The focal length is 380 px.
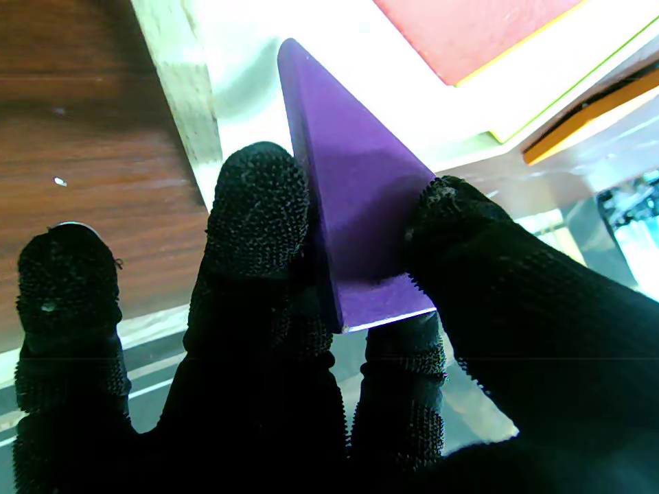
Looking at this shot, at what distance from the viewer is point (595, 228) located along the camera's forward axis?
0.913 meters

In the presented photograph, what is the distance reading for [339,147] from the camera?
0.097m

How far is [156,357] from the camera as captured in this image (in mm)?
412

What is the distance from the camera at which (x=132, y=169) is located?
4.70 inches

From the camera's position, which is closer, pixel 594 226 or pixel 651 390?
pixel 651 390

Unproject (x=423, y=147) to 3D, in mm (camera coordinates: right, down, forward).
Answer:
(41, -45, 174)

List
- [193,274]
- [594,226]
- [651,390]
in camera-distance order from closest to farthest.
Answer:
[651,390] → [193,274] → [594,226]

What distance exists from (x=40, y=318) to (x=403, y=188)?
0.311 ft

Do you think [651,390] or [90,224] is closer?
[651,390]

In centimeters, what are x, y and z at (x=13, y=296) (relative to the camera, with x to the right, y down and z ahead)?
(-18.4, 2.9, 19.8)

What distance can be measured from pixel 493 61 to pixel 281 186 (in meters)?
0.079

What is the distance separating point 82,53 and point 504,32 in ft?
0.330

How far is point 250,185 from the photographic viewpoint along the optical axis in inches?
2.73

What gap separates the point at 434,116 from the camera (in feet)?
0.485

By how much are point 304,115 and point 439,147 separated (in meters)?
0.104

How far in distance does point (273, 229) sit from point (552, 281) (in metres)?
0.047

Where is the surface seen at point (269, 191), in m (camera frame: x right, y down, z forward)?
(-0.011, -0.010, 0.070)

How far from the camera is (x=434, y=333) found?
4.63 inches

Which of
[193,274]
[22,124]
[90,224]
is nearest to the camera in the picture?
[22,124]

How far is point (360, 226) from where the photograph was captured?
3.87 inches

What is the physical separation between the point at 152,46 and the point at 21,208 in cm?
9.2

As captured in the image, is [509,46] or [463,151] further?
[463,151]

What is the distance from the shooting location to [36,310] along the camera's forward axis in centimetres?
7.8
